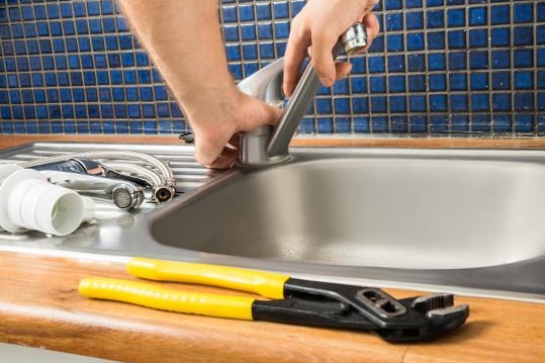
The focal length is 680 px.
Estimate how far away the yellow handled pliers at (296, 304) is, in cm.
48.3
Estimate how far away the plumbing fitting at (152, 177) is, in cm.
93.5
